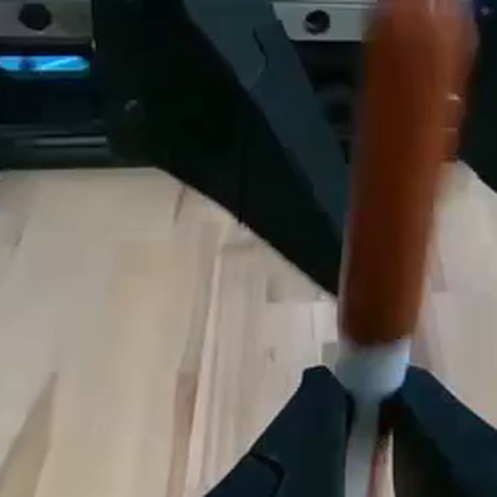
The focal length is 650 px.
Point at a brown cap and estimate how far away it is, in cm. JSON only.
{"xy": [420, 40], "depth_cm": 6.8}
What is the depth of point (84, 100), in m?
0.15
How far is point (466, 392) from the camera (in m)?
0.45
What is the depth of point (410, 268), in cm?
8.4
